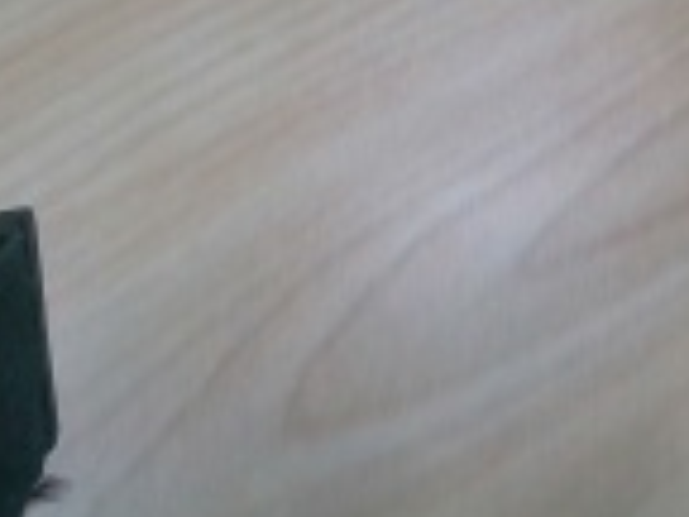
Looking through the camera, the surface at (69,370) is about 13.7cm away.
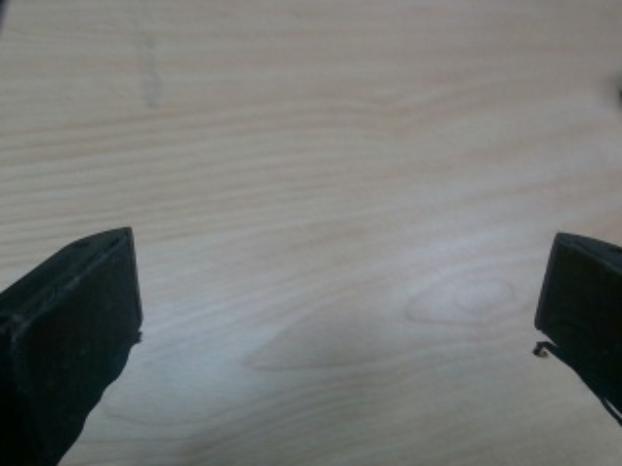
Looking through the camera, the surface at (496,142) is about 21.6cm away.
